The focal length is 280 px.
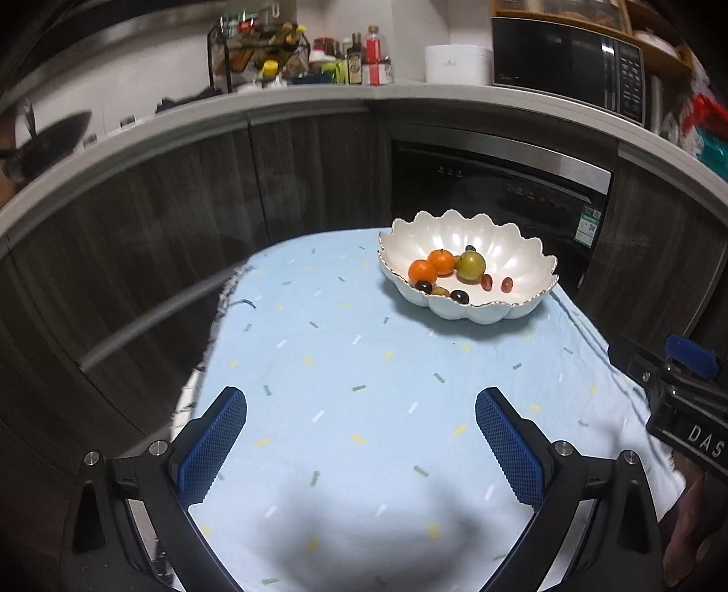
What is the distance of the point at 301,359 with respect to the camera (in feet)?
1.072

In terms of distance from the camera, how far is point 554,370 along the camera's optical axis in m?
0.278

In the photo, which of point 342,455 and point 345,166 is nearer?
point 342,455

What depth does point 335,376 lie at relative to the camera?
30.7 centimetres

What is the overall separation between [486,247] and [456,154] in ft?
0.941

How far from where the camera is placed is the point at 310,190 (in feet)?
2.140

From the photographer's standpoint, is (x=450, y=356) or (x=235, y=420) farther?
(x=450, y=356)

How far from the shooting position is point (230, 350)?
336mm

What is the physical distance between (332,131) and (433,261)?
45.4cm

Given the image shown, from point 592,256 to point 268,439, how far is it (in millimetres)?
665

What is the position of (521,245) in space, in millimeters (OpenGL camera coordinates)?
(286, 114, -420)

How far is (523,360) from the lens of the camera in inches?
11.74

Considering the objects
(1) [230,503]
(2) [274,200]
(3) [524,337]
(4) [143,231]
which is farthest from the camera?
(2) [274,200]

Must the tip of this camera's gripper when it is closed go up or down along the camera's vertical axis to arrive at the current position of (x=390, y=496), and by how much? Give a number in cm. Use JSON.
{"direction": "down", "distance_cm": 12.3}

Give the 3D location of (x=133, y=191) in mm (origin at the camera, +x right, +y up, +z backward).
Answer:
(-419, 223, -360)

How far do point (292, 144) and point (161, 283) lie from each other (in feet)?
1.404

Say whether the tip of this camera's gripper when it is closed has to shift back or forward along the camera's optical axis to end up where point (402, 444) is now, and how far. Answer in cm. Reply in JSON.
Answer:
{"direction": "forward", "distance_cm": 10.8}

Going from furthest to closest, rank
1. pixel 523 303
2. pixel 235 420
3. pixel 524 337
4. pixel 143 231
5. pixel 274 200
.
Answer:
pixel 274 200
pixel 143 231
pixel 524 337
pixel 523 303
pixel 235 420

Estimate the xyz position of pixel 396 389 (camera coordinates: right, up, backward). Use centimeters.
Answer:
(4.1, -8.4, -28.9)

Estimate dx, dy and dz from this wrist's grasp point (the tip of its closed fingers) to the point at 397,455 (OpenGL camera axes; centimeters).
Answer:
(3.6, -9.8, -10.0)

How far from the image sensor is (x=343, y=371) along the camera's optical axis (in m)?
0.313

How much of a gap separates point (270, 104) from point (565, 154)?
610mm

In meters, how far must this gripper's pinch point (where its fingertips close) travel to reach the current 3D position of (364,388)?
0.171

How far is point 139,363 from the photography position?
1.650 ft

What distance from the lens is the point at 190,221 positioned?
48.0 centimetres

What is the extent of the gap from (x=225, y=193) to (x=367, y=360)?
1.511 ft

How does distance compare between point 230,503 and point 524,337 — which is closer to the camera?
point 230,503
